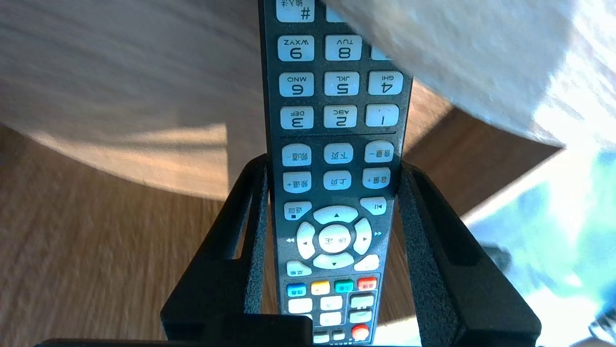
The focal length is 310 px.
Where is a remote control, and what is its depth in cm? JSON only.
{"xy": [337, 89], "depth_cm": 10.8}
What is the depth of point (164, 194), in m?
0.20
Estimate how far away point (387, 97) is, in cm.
11.0
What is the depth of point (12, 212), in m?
0.14
